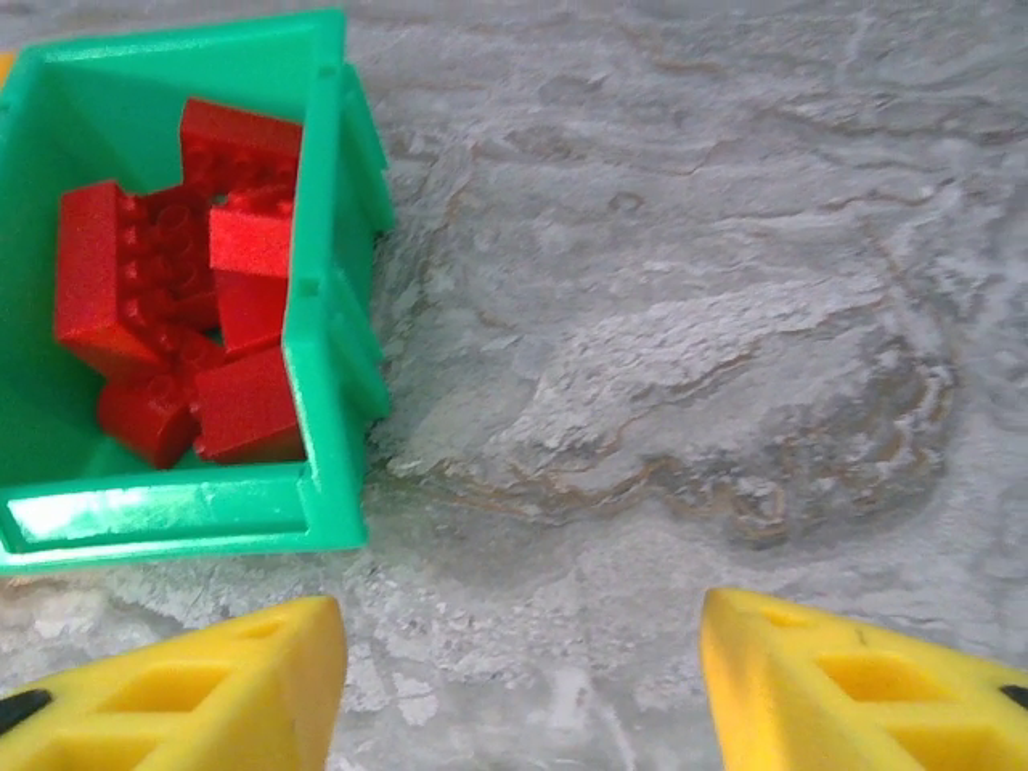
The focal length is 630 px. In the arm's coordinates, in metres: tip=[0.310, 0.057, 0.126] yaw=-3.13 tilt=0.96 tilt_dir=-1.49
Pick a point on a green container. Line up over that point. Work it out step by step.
Green container: pixel (90, 108)
Where the gripper would land: (561, 680)
Offset right in the image ≈ -0.165 m
Offset up in the image ≈ 0.196 m
Image right, in the arm's axes = (cos(yaw), sin(yaw)) = (cos(-3.13), sin(-3.13)) = (-1.000, -0.012)
Image up, in the arm's axes = (-sin(yaw), cos(yaw)) = (0.012, -1.000)
Move = offset right · image right + offset up · image up = -0.165 · (-1.000, -0.012) + 0.196 · (0.012, -1.000) = (0.167, -0.194) m
Goal = tip + move = (0.310, 0.057) + (0.167, -0.194) = (0.477, -0.137) m
Length of the move = √(0.167² + (-0.194)²) = 0.256 m
Lined up before moving (within 0.02 m)? 0.256 ≥ 0.02, so no
